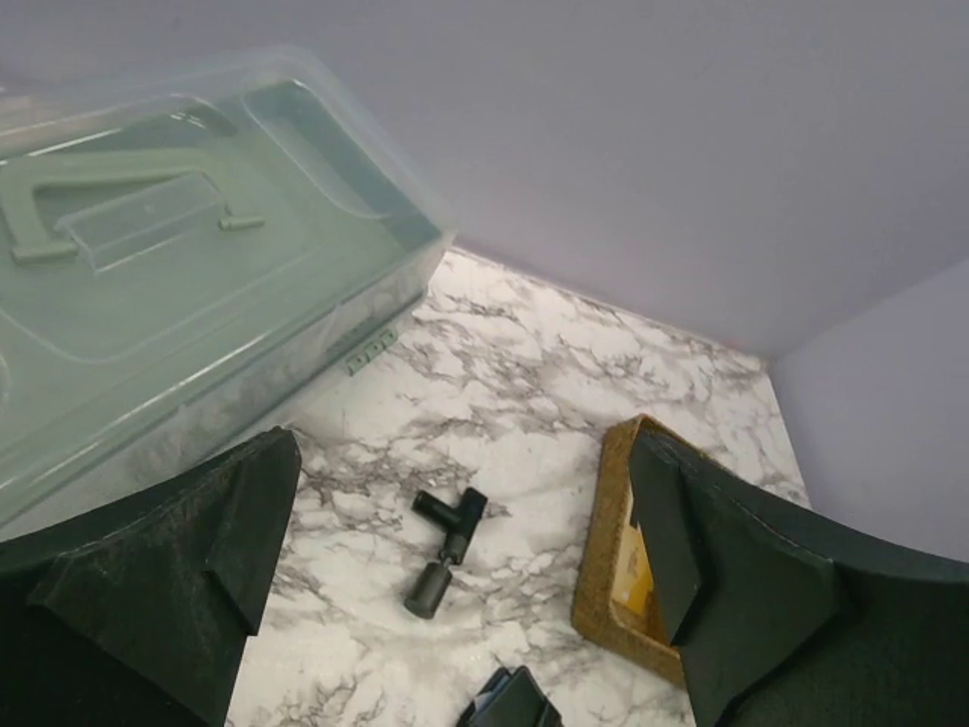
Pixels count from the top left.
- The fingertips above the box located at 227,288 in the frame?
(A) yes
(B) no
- (B) no
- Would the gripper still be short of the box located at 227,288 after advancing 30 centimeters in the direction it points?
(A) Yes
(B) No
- (B) No
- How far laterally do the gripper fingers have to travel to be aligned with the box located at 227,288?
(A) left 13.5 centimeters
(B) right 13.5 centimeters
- (A) left 13.5 centimeters
